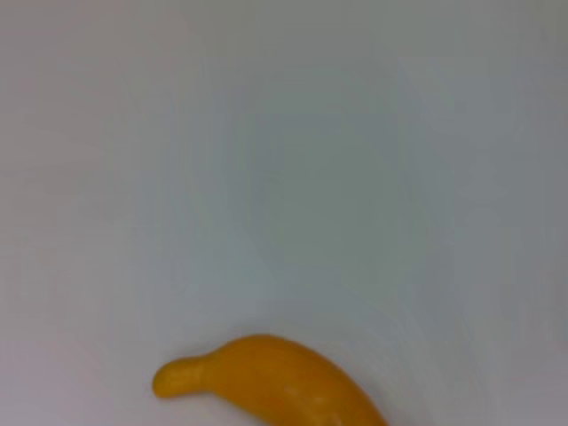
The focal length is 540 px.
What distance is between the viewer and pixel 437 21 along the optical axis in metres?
0.329

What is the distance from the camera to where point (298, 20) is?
13.57 inches

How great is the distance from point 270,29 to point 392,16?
0.076 meters

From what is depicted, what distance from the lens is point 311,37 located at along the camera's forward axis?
337 mm

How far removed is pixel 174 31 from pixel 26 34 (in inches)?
4.20

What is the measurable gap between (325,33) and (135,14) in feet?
0.430

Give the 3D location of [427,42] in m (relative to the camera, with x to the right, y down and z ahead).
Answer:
(0.089, -0.103, 0.324)

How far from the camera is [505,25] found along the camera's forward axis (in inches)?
12.69

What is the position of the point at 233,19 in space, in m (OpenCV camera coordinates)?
(-0.029, -0.127, 0.353)

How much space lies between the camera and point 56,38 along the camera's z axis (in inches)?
14.49

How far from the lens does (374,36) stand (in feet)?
1.083

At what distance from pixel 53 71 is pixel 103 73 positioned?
0.114ft

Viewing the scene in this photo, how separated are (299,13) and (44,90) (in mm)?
168

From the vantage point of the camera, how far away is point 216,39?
34.7cm

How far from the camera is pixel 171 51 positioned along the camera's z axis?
1.140 feet

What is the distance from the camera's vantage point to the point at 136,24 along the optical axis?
1.192ft

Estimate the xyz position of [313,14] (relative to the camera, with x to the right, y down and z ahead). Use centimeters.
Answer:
(2.3, -12.8, 34.5)
